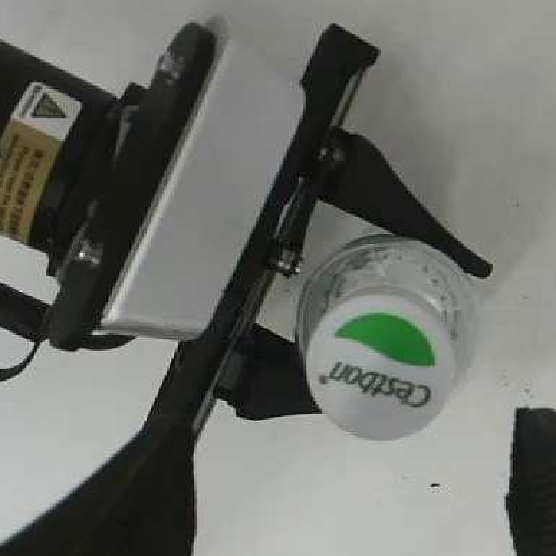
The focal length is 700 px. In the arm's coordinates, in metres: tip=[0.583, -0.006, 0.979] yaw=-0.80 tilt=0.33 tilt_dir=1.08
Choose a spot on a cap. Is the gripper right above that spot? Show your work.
Cap: at (385, 371)
Spot straight below the gripper: (365, 424)
Gap right in the image ≈ 0.004 m
Gap up in the image ≈ 0.011 m
Image right, in the arm's axes = (cos(yaw), sin(yaw)) = (cos(-0.80), sin(-0.80)) = (0.697, -0.717)
Image up, in the arm's axes = (-sin(yaw), cos(yaw)) = (0.717, 0.697)
Move = gap right × image right + gap up × image up = 0.004 × (0.697, -0.717) + 0.011 × (0.717, 0.697) = (0.011, 0.005) m
Goal = tip + move = (0.583, -0.006) + (0.011, 0.005) = (0.594, -0.001) m
Distance to move = √(0.011² + 0.005²) = 0.012 m
Lined up (within 0.02 m)? 0.012 < 0.02, so yes
